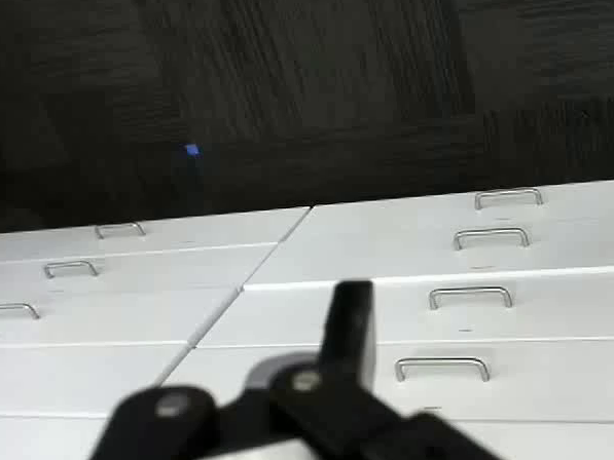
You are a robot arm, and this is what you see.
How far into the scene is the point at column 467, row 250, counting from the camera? About 111.7cm
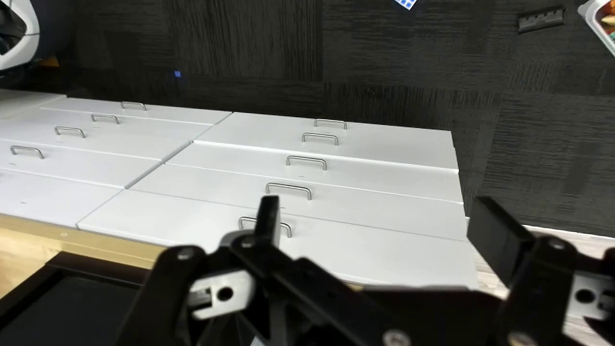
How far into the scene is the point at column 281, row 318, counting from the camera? About 9.7cm
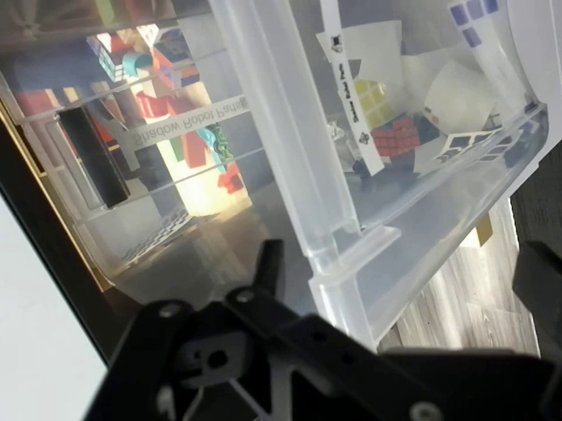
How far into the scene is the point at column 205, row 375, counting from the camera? About 11.3cm
